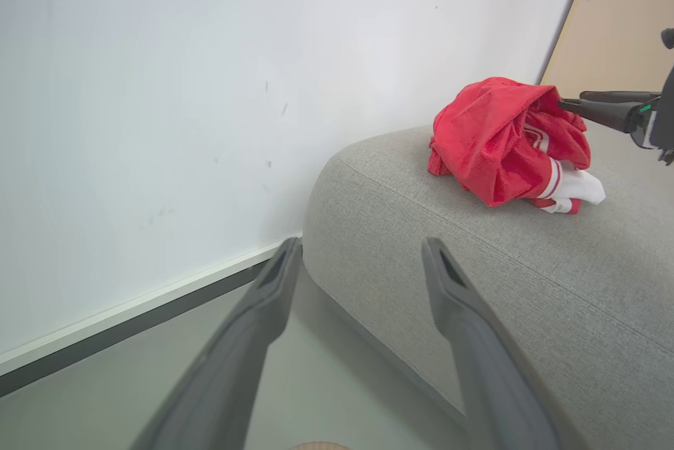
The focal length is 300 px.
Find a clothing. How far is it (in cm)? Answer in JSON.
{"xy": [497, 142], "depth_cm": 31.4}
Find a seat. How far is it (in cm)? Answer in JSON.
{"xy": [521, 293], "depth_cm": 30.5}
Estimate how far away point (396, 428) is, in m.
0.455
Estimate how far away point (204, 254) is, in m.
0.523
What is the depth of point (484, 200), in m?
0.334
